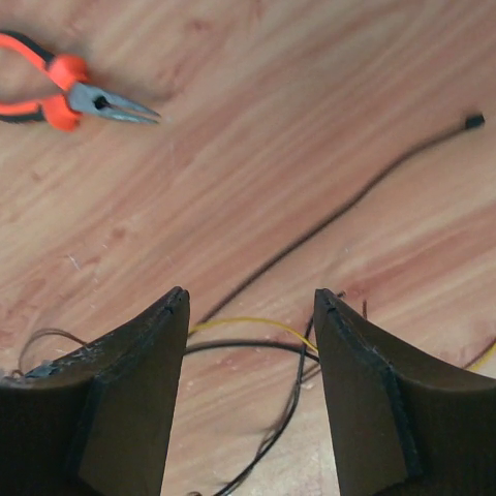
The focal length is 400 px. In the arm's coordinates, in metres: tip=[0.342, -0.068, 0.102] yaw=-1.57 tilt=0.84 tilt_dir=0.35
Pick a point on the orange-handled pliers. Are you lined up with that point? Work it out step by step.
Orange-handled pliers: at (62, 109)
Going straight down, the gripper lands at: (297, 266)
Offset right in the picture ≈ -0.150 m
Offset up in the picture ≈ 0.096 m
Picture right, in the arm's axes = (cos(yaw), sin(yaw)) = (cos(-1.57), sin(-1.57)) = (0.001, -1.000)
Picture up, in the arm's axes = (-sin(yaw), cos(yaw)) = (1.000, 0.001)
Move = offset right × picture right + offset up × picture up = -0.150 × (0.001, -1.000) + 0.096 × (1.000, 0.001) = (0.096, 0.150) m
Goal = tip + move = (0.342, -0.068) + (0.096, 0.150) = (0.438, 0.082) m
Length of the move = √(0.096² + 0.150²) = 0.178 m
Lined up (within 0.02 m)? 0.178 ≥ 0.02, so no
